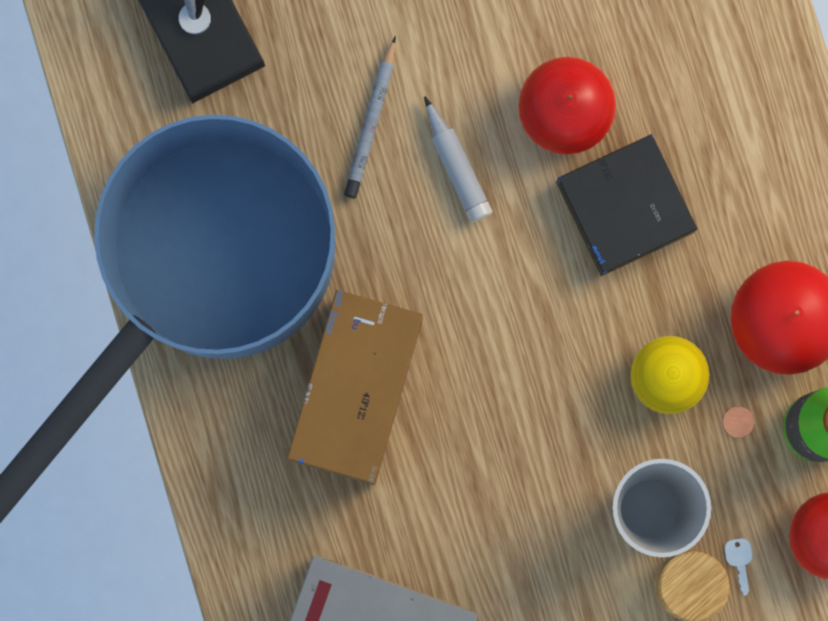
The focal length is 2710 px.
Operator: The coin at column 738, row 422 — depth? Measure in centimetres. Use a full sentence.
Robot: From the lens, the coin at column 738, row 422 is about 199 centimetres away.
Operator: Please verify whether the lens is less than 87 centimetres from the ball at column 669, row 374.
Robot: No.
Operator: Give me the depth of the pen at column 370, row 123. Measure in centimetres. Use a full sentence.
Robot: The z-distance from the camera to the pen at column 370, row 123 is 200 centimetres.
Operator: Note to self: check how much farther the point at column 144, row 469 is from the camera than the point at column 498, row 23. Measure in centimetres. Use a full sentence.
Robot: The camera's distance to the point at column 144, row 469 is greater than its distance to the point at column 498, row 23 by 83 centimetres.
